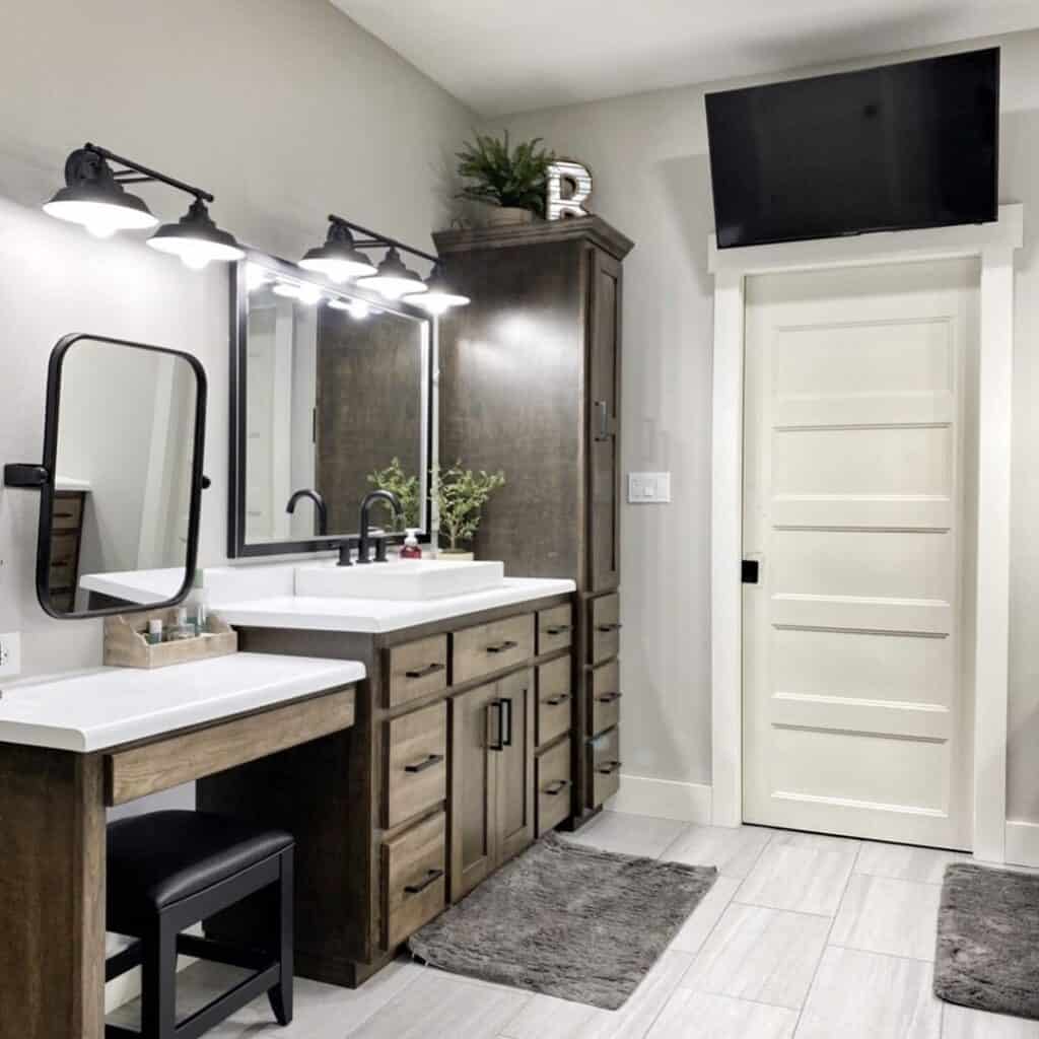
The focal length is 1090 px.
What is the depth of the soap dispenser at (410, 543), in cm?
348.4
